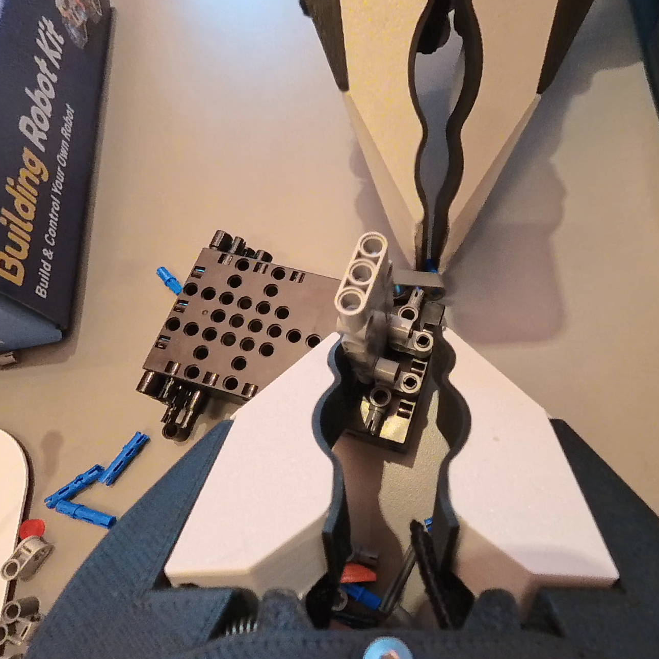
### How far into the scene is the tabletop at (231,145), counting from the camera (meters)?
0.243 m

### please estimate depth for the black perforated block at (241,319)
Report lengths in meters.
0.172 m

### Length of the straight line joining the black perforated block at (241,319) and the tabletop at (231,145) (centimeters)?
11.7 cm

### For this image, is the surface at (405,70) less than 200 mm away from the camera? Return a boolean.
true

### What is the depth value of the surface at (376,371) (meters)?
0.133 m

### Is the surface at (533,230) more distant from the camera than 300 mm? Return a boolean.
false

